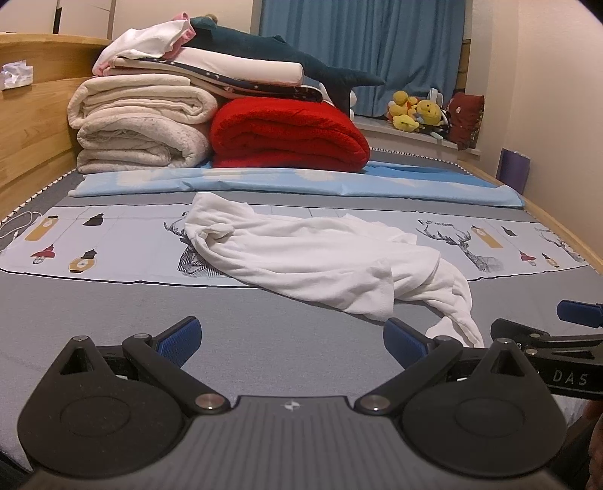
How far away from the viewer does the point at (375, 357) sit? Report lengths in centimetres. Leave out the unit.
33
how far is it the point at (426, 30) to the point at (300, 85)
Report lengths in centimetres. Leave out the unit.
172
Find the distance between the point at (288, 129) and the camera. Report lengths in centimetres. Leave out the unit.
87
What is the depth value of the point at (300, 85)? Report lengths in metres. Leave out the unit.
0.90
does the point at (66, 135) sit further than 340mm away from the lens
Yes
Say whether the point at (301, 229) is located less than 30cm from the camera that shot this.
No
